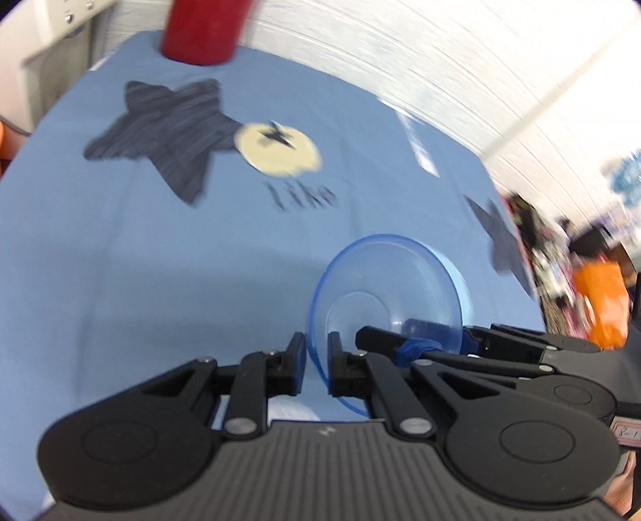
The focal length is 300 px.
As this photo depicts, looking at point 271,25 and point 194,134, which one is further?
point 271,25

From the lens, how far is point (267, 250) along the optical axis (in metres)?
0.276

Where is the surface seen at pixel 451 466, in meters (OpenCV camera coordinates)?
(0.024, 0.039, 0.046)

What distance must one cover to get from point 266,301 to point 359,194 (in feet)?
0.642

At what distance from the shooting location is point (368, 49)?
46.6 centimetres

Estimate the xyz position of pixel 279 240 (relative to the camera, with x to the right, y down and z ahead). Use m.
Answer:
(-0.049, -0.025, 0.286)

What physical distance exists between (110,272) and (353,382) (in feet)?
0.694

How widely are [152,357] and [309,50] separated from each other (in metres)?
0.563

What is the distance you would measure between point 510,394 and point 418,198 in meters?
0.411

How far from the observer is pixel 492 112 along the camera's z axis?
0.588 metres

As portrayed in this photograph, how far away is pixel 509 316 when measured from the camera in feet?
1.430

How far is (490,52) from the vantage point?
442mm

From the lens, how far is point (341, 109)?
459 mm

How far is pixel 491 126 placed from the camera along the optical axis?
627mm

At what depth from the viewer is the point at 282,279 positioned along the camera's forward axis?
0.270 m

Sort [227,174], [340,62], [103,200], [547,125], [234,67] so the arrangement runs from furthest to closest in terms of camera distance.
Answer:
[547,125]
[340,62]
[234,67]
[227,174]
[103,200]

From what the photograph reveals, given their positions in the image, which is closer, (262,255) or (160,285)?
(160,285)

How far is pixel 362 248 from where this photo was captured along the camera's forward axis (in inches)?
7.10

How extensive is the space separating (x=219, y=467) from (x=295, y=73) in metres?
0.563

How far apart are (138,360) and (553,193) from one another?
1.234 m

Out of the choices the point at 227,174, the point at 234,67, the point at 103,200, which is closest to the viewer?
the point at 103,200

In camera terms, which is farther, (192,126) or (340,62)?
(340,62)

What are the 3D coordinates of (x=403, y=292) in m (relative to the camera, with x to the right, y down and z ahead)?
(0.046, 0.016, 0.185)
